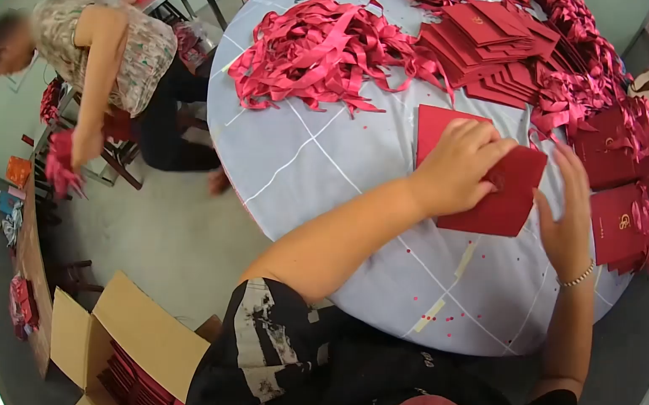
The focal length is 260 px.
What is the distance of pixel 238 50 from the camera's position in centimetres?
51.2

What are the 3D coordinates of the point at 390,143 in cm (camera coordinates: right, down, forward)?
(10.3, -9.2, 39.1)

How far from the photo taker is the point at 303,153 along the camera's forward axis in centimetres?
40.3

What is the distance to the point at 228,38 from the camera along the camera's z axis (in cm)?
53.2

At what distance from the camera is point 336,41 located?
38.4cm

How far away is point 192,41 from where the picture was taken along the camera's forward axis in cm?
155.8

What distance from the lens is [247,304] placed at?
0.805 ft

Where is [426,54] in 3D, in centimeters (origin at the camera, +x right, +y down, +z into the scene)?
(19.4, -28.1, 40.7)

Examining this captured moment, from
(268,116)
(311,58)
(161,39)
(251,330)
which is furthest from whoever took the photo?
(161,39)

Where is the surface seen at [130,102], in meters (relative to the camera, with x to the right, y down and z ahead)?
(-0.631, -0.320, 0.617)

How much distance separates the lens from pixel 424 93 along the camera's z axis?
0.411m

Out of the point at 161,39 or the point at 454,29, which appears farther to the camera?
the point at 161,39

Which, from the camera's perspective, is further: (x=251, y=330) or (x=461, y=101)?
(x=461, y=101)

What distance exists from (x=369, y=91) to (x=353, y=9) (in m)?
0.167

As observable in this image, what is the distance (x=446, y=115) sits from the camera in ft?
1.266

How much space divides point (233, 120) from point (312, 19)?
0.796 feet

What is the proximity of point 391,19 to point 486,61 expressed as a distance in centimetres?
26.4

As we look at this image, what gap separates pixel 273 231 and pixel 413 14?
58.9 centimetres

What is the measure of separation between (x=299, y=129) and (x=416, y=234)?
0.811ft

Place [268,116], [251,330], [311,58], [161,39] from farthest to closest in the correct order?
[161,39]
[268,116]
[311,58]
[251,330]

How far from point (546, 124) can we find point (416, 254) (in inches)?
14.65

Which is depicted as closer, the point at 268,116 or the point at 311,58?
the point at 311,58

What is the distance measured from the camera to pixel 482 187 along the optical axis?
263 mm
